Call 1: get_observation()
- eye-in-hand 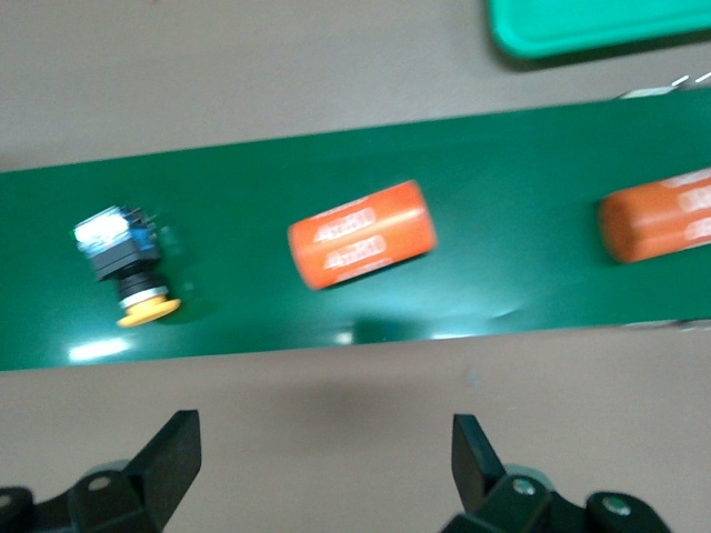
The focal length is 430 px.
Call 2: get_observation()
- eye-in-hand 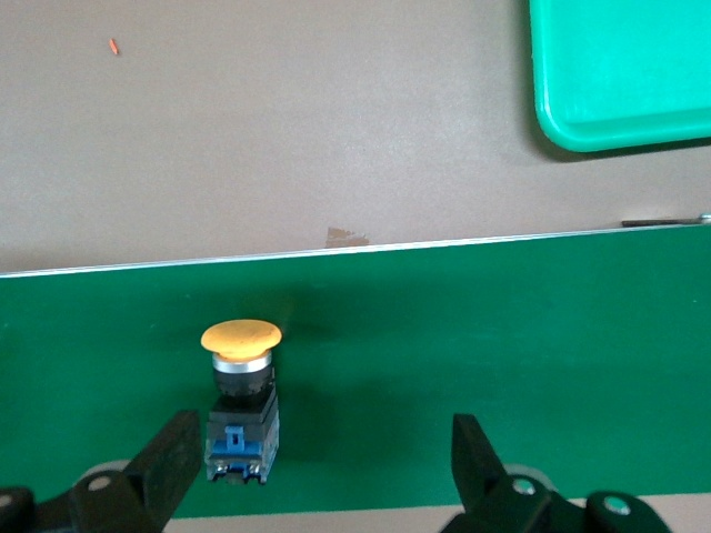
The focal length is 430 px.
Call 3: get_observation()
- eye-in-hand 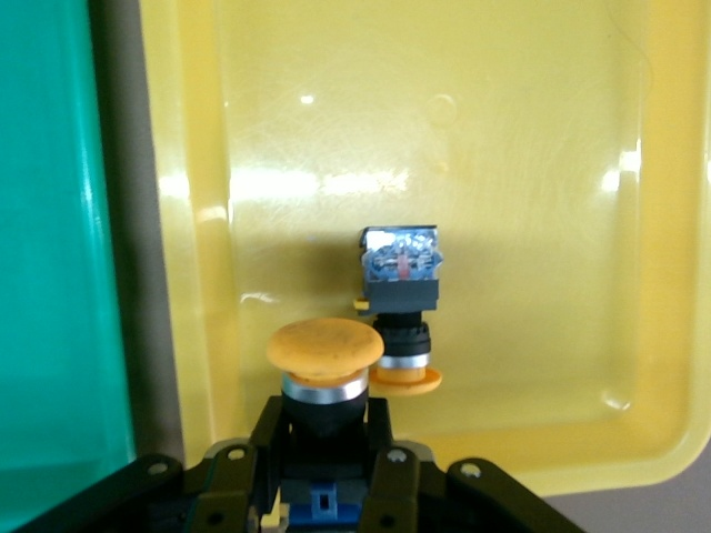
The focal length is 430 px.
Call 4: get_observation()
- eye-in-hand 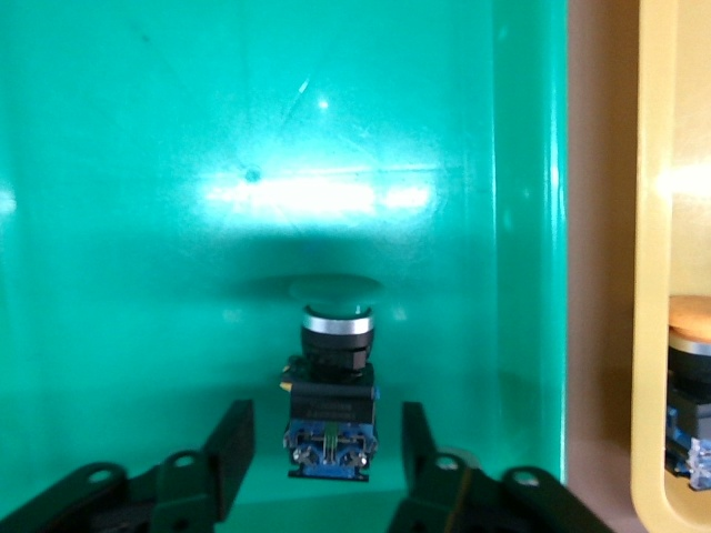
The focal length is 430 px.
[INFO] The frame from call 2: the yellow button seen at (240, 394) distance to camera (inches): 8
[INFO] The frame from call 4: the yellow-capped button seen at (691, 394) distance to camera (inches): 7
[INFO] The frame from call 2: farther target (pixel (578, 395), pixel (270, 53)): pixel (270, 53)
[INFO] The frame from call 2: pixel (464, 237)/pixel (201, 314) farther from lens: pixel (464, 237)
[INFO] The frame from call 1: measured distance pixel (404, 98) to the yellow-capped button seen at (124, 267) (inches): 10
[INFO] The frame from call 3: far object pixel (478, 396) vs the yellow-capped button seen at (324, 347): pixel (478, 396)
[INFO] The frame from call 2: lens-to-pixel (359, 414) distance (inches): 9
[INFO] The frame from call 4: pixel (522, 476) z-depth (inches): 4
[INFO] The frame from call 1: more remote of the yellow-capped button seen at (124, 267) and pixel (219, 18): pixel (219, 18)
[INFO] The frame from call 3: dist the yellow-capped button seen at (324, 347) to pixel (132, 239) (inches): 5
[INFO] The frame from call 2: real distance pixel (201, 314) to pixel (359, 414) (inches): 4
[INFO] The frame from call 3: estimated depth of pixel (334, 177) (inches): 8
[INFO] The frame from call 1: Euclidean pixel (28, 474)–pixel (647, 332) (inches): 23
